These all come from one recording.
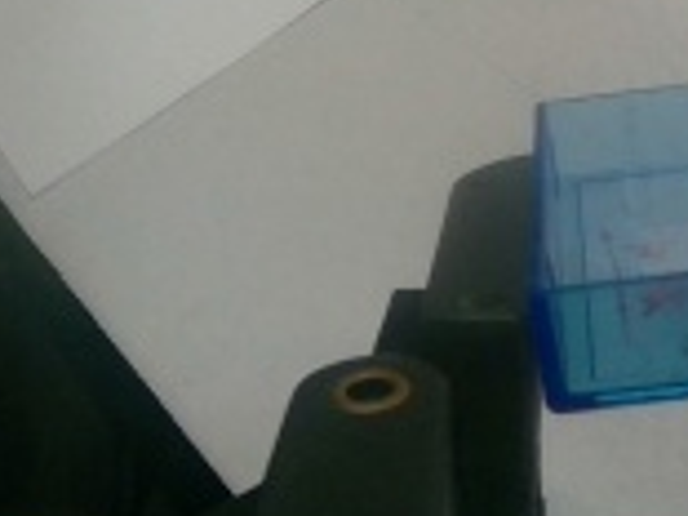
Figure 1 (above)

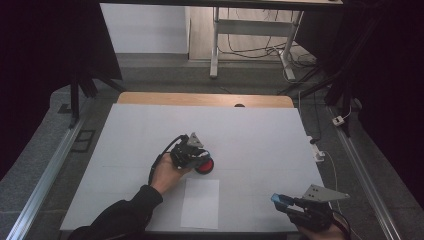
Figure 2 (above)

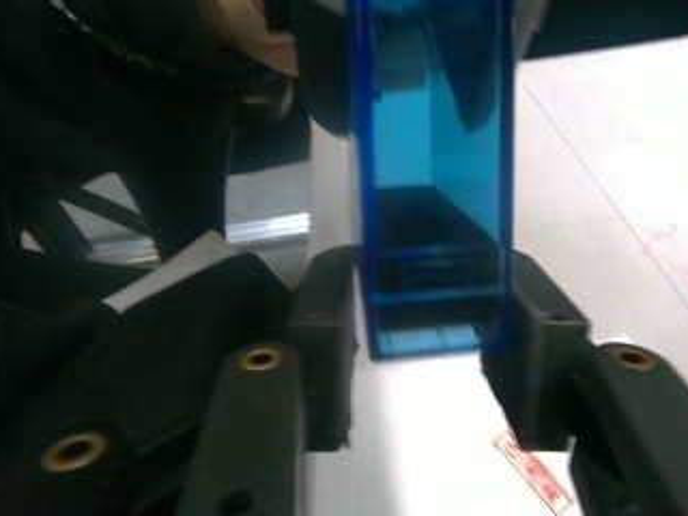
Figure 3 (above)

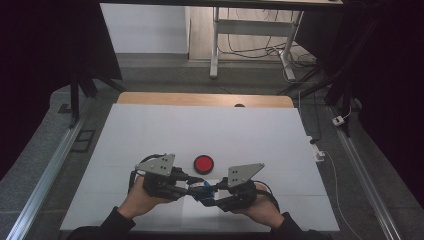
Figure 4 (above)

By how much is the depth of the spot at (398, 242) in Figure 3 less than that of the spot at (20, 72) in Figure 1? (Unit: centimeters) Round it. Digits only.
21
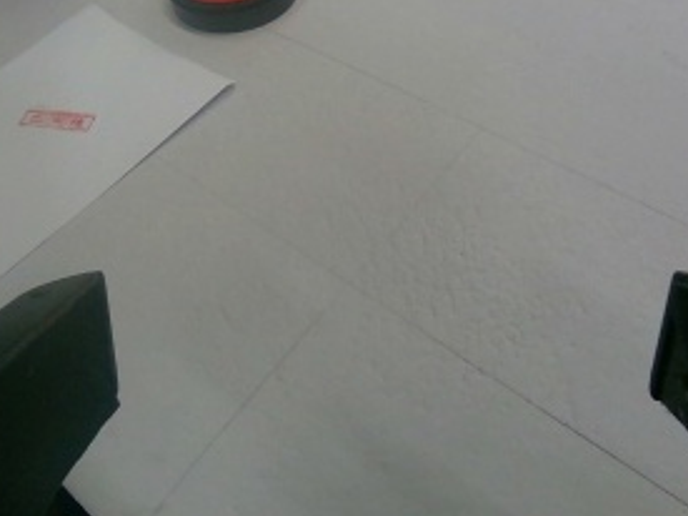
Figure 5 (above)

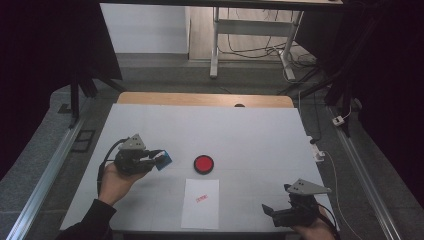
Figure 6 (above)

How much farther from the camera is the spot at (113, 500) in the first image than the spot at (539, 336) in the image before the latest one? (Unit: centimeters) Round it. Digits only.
4
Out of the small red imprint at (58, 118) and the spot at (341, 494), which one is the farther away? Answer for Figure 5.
small red imprint at (58, 118)
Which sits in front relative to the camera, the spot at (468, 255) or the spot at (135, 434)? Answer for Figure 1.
spot at (468, 255)
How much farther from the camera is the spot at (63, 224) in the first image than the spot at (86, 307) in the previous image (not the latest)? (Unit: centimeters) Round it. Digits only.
17
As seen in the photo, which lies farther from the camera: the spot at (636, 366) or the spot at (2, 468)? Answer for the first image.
spot at (2, 468)
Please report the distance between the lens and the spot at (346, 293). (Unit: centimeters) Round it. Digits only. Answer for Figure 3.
9
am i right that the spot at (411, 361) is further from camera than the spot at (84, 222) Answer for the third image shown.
No.
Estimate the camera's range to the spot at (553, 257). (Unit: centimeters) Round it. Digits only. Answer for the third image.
26
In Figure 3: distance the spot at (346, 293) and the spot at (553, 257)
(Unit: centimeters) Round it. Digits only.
22
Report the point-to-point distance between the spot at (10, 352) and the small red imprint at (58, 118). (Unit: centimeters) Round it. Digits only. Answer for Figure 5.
22
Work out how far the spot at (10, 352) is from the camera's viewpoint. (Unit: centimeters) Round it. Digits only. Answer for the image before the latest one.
7
